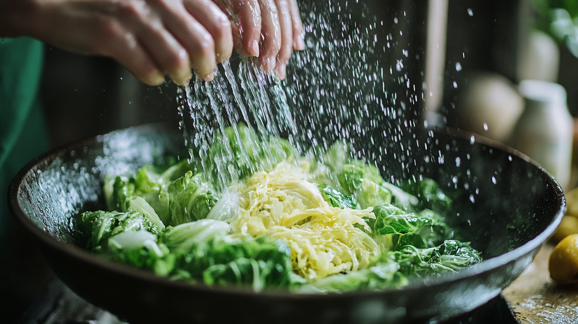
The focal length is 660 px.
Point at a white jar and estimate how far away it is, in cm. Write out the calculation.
Position in the image: (546, 128)
Edges: (535, 80), (564, 188)
Span in pixels = sqrt((564 - 535)^2 + (188 - 80)^2) = 112 px
True span ≈ 13.0 cm
Distance = focal length * true span / span in pixels = 660 * 13.0 / 112 = 76.6 cm
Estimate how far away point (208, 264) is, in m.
0.435
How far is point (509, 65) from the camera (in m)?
1.003
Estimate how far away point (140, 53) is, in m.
0.424
